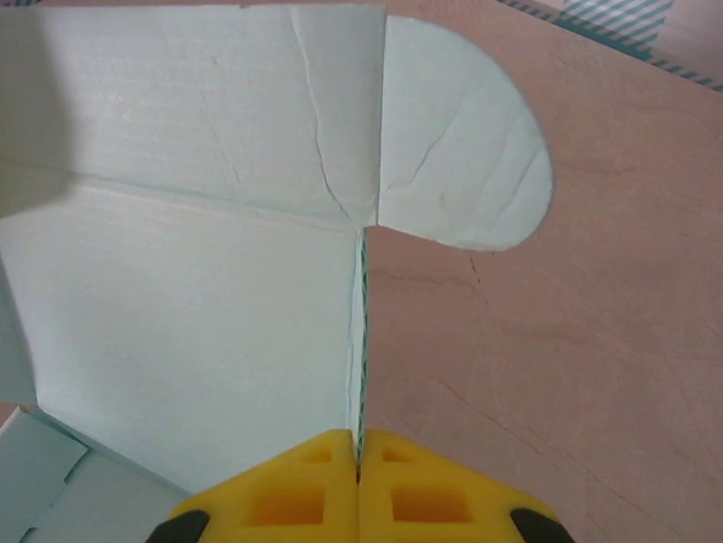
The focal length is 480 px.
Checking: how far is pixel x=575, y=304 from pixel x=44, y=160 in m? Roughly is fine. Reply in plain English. It's about 0.24 metres.
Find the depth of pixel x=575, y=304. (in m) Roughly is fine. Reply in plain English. The depth is 0.26 metres.
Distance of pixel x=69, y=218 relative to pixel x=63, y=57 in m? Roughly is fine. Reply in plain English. Close to 0.05 metres.
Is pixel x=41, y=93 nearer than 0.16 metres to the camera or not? Yes.
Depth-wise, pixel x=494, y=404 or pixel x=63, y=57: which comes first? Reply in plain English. That would be pixel x=63, y=57.
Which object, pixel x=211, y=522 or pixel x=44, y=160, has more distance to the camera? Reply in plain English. Pixel x=44, y=160 is farther.
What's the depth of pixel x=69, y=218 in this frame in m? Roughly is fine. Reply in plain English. Its depth is about 0.14 metres.
